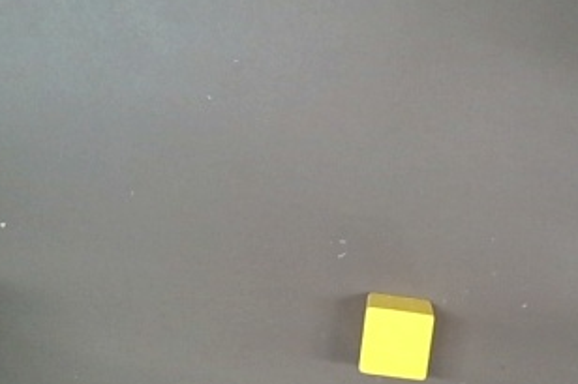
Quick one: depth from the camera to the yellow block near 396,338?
Around 52.2 centimeters
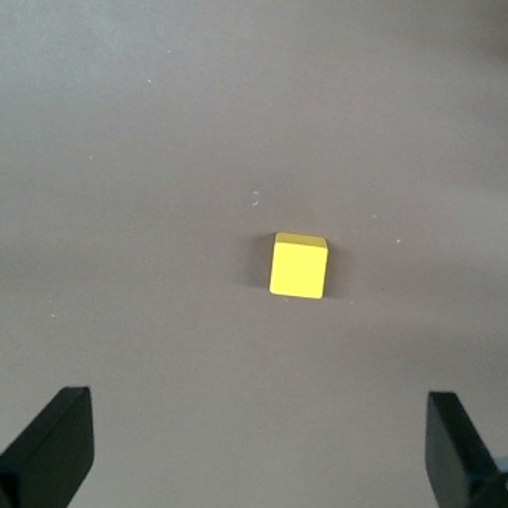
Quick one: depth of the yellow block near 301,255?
Around 52.7 centimeters
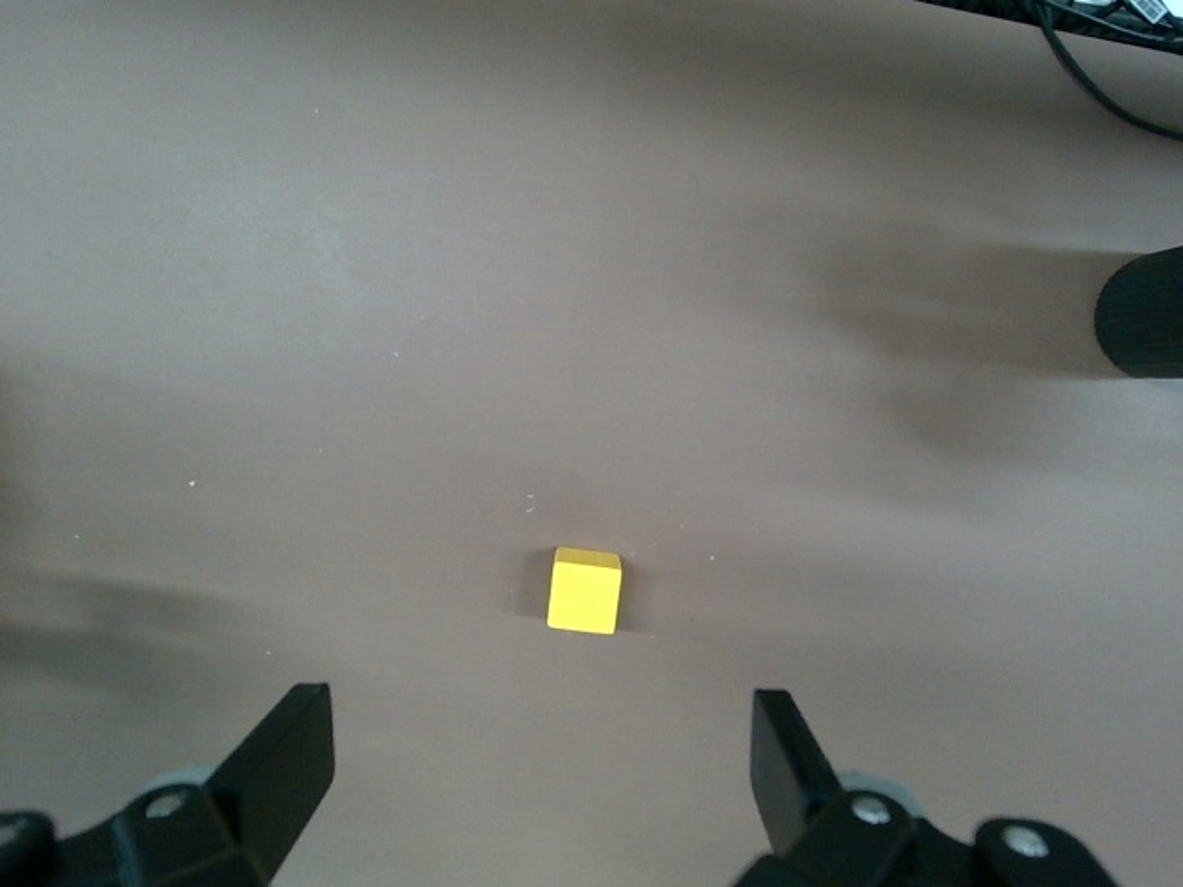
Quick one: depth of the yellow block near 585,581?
Around 51.6 centimeters
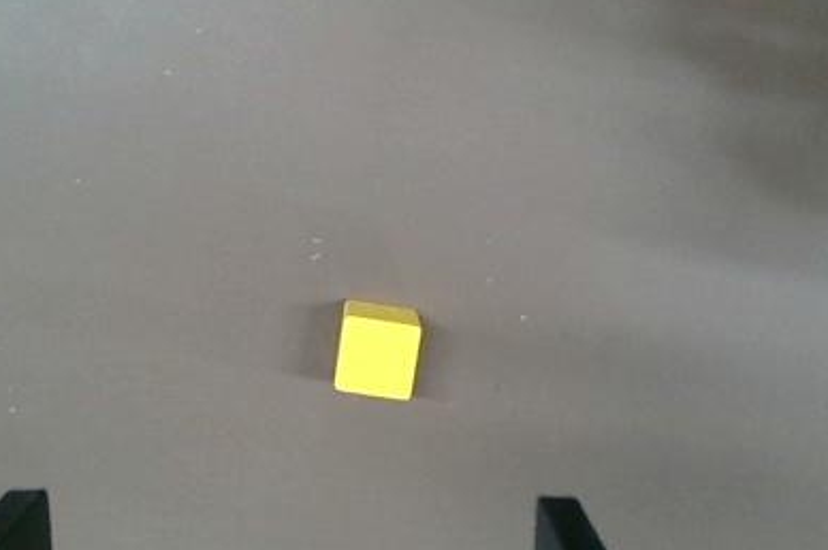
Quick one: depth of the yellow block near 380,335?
Around 52.0 centimeters
